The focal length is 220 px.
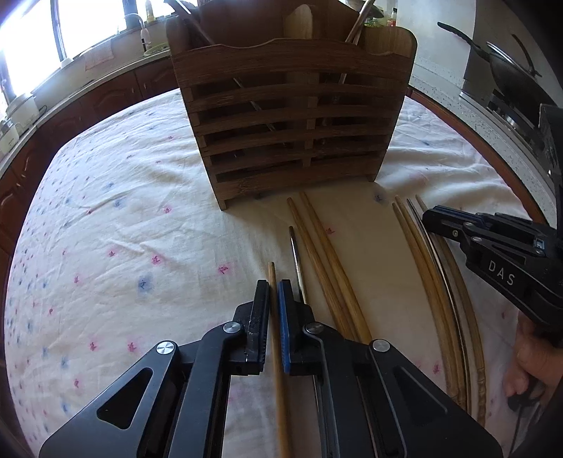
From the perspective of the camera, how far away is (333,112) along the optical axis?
118 mm

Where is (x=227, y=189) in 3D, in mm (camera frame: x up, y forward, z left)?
(30, 151, 31)

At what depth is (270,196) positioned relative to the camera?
17.0 centimetres

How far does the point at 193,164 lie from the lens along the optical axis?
199 millimetres

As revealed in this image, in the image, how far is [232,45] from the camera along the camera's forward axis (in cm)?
7.4

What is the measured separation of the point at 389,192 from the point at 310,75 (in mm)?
125

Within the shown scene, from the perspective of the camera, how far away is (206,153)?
12.3 cm

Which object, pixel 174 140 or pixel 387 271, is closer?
pixel 387 271

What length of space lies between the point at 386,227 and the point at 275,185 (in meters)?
0.092

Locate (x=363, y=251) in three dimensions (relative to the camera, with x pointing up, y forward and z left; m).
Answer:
(-0.014, 0.141, -0.064)

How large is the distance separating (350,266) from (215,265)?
8.9cm

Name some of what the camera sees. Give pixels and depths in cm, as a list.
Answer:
- white cloth [134,218]: 16.3 cm
- rack [292,116]: 11.5 cm

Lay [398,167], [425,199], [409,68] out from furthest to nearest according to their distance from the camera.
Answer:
[398,167], [425,199], [409,68]

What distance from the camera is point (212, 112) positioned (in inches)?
4.08

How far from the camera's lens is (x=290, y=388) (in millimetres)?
95

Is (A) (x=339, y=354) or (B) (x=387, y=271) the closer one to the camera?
(A) (x=339, y=354)

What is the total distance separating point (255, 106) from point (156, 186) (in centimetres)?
13.0

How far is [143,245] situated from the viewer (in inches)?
5.80
